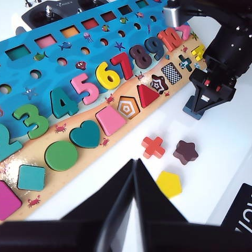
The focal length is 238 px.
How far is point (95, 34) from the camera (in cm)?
38.6
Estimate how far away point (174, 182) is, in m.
0.35
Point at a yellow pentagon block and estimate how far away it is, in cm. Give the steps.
Location: (169, 184)
Endpoints: (162, 171), (177, 194)
Size in the image = √((177 − 162)² + (194 − 171)²) = 27 px
True size ≈ 4.0 cm
Distance = focal length × true size ÷ size in the image = 238 × 4.0 ÷ 27 = 35.3 cm
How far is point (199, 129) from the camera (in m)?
0.41
